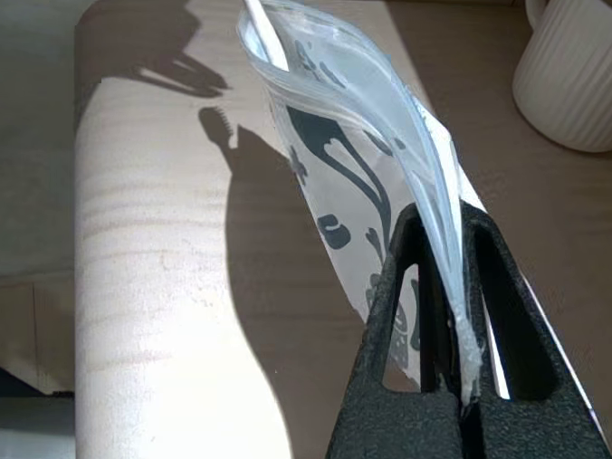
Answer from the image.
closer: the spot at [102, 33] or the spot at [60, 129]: the spot at [102, 33]
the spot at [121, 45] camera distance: 37 centimetres
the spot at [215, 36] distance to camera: 38 centimetres
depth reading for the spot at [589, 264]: 31 centimetres
